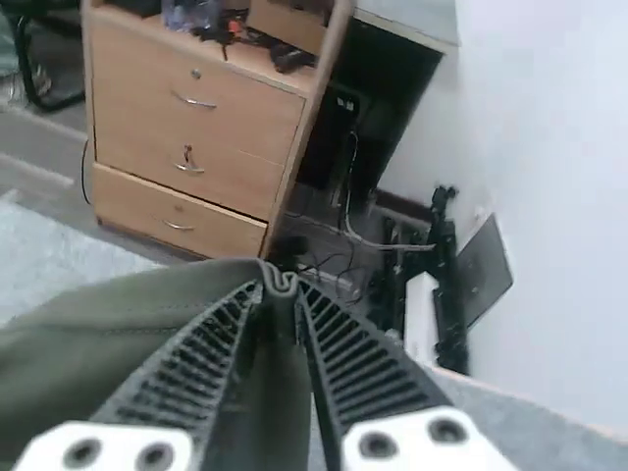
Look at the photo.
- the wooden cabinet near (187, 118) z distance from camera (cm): 109
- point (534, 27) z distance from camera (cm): 110
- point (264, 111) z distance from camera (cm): 104
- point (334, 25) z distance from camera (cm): 97
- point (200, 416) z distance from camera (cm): 8
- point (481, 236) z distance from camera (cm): 115
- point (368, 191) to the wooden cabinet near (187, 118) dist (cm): 77
